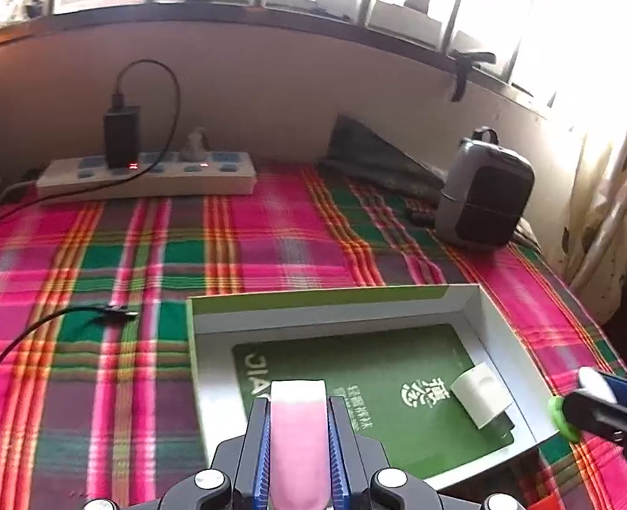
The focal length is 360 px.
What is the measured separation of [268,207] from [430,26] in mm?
376

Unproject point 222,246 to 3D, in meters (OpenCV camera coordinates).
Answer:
(-0.080, -0.009, 0.312)

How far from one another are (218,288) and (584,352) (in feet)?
1.309

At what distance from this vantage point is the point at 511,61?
0.493 meters

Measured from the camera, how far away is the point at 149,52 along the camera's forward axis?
1.224 feet

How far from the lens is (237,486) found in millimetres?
67

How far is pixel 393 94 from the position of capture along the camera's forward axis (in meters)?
0.485

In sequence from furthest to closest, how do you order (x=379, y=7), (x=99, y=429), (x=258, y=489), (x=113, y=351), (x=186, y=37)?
(x=379, y=7), (x=186, y=37), (x=113, y=351), (x=99, y=429), (x=258, y=489)

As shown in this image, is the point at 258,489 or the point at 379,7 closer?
the point at 258,489

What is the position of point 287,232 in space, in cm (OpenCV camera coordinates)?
(-2.6, -2.3, 35.4)

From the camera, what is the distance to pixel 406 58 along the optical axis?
458 millimetres

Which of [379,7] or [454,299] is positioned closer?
[454,299]

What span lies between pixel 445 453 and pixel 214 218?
29.2cm

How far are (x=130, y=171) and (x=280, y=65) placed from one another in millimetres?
232

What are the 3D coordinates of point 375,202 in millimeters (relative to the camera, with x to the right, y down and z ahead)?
(81, -70, 469)

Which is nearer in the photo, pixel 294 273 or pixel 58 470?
pixel 58 470

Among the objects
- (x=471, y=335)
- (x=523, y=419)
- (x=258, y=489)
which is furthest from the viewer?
(x=471, y=335)

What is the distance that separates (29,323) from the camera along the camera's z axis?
0.658 ft

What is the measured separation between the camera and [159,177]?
1.190 ft

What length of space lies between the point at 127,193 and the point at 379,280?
0.280 metres

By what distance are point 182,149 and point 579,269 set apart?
25.91 inches

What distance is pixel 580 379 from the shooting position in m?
0.151

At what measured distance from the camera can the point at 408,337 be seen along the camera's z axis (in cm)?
27.2
